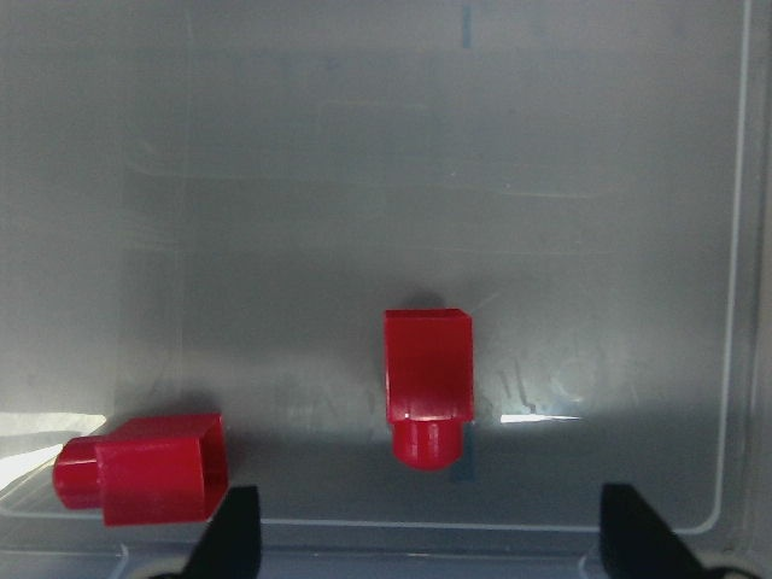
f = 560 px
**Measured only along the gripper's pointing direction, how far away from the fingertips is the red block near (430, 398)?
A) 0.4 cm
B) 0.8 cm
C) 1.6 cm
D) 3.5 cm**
D

